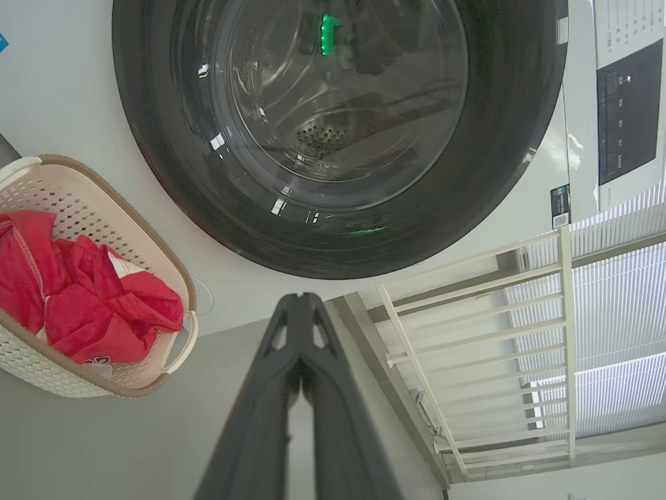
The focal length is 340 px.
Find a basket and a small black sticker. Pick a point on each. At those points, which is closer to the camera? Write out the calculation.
Basket: at (45, 184), depth ~ 43.1 cm
Small black sticker: at (560, 203), depth ~ 47.5 cm
Comparison: 43.1 < 47.5
Answer: basket
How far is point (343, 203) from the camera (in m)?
0.492
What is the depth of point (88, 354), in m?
0.419
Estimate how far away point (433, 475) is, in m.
2.697
